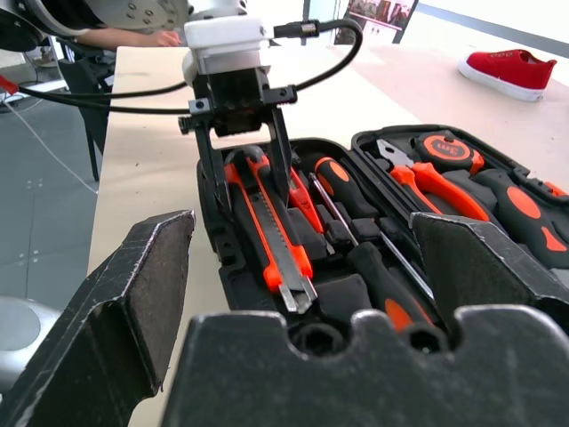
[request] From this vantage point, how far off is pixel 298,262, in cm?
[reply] 20.7 centimetres.
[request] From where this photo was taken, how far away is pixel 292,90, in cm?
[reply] 23.3 centimetres.
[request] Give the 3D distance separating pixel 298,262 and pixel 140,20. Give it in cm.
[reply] 22.0 centimetres.
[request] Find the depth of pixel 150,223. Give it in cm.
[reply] 7.9 centimetres.
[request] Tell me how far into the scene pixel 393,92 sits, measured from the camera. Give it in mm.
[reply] 556 millimetres.
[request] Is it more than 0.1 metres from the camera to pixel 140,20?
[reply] Yes.
